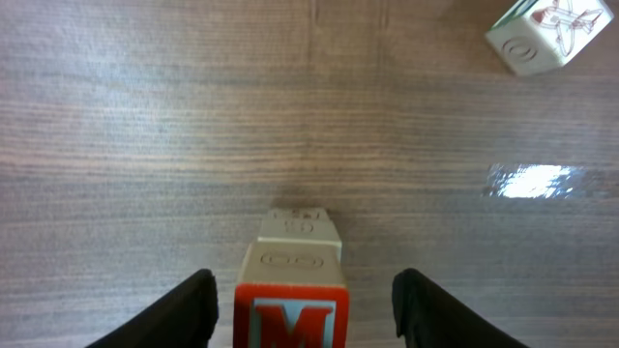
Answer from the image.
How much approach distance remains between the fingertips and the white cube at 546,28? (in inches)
3.1 inches from the fingertips.
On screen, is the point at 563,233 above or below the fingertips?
The point at 563,233 appears above the fingertips in the frame.
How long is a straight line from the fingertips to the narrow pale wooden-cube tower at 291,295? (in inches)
0.5 inches away.
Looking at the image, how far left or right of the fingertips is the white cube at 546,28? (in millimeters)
103 millimeters right, approximately.
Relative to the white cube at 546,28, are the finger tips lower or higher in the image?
The finger tips are lower in the image.
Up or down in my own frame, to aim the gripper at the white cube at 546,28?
The gripper should go up.
